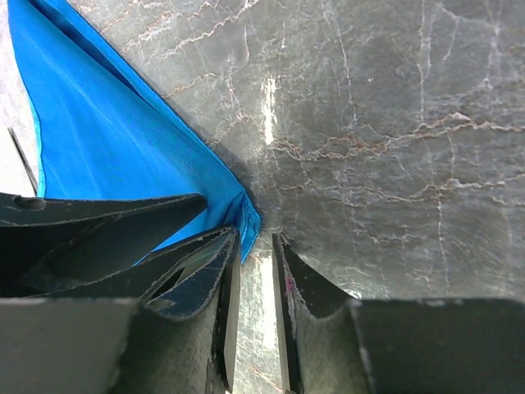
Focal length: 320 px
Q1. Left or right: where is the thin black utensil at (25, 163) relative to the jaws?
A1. left

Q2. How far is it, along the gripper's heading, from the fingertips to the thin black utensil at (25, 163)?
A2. 21.2 cm

